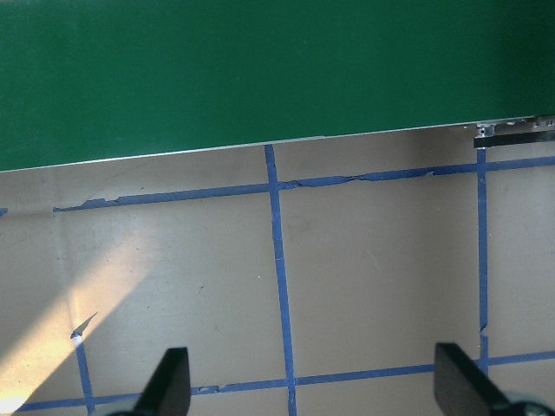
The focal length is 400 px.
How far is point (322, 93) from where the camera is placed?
1.205 ft

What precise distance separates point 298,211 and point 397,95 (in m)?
0.163

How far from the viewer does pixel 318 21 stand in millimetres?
361

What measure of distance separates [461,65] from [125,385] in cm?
50.4

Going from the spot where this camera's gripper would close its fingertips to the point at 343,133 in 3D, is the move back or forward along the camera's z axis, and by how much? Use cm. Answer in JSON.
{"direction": "forward", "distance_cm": 21.1}

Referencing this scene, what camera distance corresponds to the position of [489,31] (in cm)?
36.5

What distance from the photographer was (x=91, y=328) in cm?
47.2

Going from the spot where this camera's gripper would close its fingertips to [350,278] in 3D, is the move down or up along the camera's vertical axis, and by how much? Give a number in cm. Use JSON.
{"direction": "down", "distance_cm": 2.5}

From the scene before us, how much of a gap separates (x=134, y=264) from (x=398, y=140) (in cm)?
32.9

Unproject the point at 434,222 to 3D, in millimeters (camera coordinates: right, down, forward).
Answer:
(177, 16, 462)

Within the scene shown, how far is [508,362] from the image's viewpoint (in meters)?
0.489

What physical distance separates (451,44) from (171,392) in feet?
1.212

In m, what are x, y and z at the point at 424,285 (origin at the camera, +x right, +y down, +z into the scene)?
(0.170, 0.091, 0.473)

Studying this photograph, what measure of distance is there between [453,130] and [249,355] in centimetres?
35.1

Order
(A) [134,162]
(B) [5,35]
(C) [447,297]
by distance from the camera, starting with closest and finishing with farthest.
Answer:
(B) [5,35] → (A) [134,162] → (C) [447,297]

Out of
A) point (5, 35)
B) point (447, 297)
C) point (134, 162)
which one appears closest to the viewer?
point (5, 35)

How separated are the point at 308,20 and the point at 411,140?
0.176m

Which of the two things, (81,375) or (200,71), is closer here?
(200,71)

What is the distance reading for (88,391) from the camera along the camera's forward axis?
0.483 metres

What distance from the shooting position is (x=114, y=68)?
14.33 inches

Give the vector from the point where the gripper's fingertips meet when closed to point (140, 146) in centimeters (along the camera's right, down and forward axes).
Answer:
(-14.0, -11.5, 21.2)

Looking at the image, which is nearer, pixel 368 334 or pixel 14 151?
pixel 14 151

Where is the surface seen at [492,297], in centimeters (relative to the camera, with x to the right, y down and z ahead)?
(25.3, 10.6, 47.7)

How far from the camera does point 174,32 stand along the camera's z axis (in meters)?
0.360

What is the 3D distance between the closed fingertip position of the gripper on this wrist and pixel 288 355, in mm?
344

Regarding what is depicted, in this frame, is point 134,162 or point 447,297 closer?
point 134,162

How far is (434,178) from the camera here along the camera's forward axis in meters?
0.455
